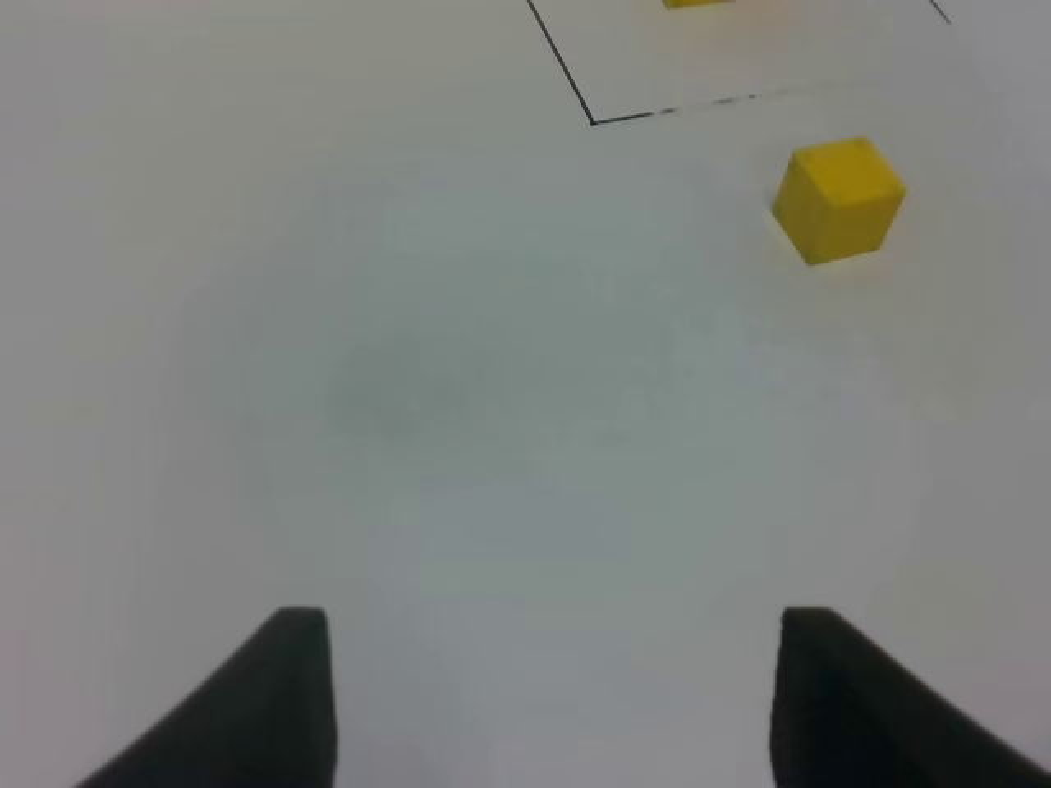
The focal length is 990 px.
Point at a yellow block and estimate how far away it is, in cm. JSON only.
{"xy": [839, 199], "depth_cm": 45.0}
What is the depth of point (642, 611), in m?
0.358
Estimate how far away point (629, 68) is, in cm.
56.0
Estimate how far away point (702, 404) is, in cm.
41.9
